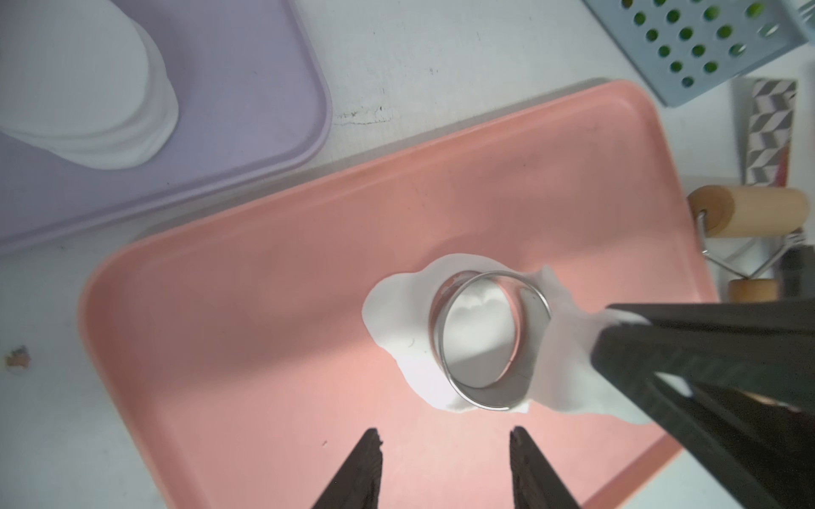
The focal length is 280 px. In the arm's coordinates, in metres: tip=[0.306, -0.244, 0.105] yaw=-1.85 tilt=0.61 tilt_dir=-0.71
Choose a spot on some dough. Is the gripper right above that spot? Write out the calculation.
Dough: at (397, 327)
Spot straight below the gripper: (386, 363)
Offset right in the picture ≈ 0.007 m
Offset up in the picture ≈ 0.021 m
Picture right, in the arm's axes = (cos(yaw), sin(yaw)) = (cos(-1.85), sin(-1.85)) = (-0.276, -0.961)
Picture up, in the arm's axes = (-sin(yaw), cos(yaw)) = (0.961, -0.276)
Move = offset right × picture right + offset up × picture up = 0.007 × (-0.276, -0.961) + 0.021 × (0.961, -0.276) = (0.018, -0.013) m
New position = tip + move = (0.306, -0.244) + (0.018, -0.013) = (0.324, -0.257) m
Distance to move = √(0.018² + (-0.013)²) = 0.022 m
Lined up (within 0.02 m)? 0.022 ≥ 0.02, so no
